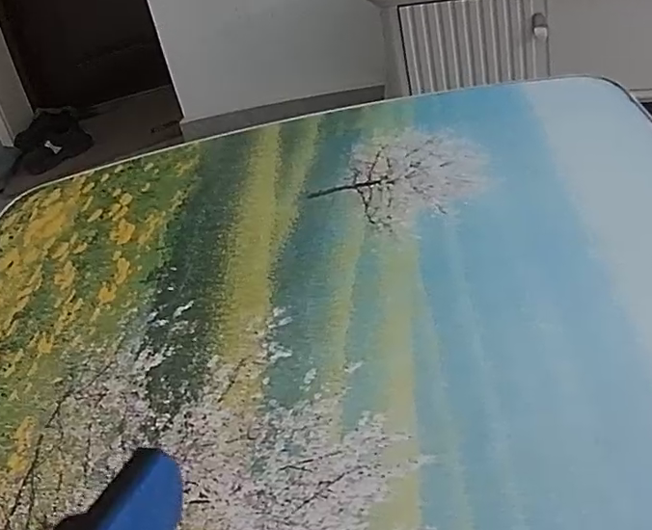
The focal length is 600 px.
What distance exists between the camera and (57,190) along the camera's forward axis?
52.5 cm

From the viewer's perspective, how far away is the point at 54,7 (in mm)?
1992

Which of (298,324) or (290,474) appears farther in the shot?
(298,324)

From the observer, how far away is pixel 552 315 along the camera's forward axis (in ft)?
0.87

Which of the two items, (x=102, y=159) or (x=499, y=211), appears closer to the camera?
(x=499, y=211)

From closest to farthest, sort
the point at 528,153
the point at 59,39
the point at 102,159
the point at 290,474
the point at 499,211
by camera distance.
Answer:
the point at 290,474
the point at 499,211
the point at 528,153
the point at 102,159
the point at 59,39

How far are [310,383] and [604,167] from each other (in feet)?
0.76

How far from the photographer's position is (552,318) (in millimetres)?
263

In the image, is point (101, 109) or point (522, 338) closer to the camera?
point (522, 338)

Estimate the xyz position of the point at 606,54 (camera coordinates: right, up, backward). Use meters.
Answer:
(0.556, 0.439, -1.056)

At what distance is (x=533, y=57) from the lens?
3.563ft

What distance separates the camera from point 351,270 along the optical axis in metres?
0.33

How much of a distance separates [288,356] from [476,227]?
0.425 ft

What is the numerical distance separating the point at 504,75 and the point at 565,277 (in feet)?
3.13

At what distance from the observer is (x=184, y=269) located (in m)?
0.37

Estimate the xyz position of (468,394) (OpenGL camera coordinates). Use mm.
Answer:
(60, -56, -243)

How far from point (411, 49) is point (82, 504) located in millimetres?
1057

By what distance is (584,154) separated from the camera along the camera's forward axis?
1.187 ft

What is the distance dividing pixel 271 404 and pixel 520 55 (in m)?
1.03

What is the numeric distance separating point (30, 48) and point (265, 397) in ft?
7.90

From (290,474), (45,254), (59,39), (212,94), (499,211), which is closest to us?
(290,474)

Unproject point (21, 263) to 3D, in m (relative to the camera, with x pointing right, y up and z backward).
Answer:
(-0.250, 0.002, -0.437)

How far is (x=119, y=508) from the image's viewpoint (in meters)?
0.09
